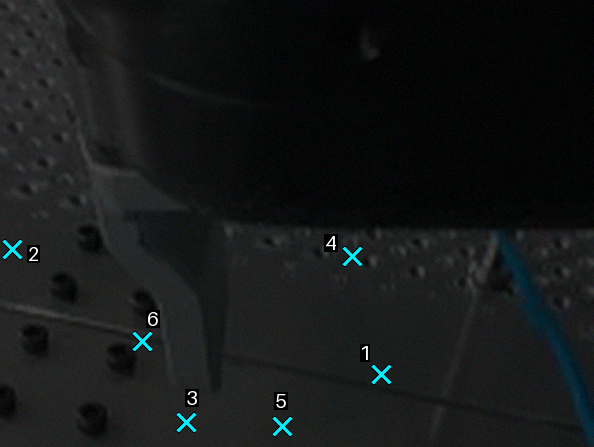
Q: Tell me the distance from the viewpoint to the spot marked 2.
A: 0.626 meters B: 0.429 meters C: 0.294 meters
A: B
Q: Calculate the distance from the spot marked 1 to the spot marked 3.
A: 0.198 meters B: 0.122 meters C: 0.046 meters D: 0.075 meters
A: D
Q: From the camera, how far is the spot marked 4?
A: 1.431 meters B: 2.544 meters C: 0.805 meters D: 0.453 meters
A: D
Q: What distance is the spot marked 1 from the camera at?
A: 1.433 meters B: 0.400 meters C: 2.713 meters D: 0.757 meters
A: B
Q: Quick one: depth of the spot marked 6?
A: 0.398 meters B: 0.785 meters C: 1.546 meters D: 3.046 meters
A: A
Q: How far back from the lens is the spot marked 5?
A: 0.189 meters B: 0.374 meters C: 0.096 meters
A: B
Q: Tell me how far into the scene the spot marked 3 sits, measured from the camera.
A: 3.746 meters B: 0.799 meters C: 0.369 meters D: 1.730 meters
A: C
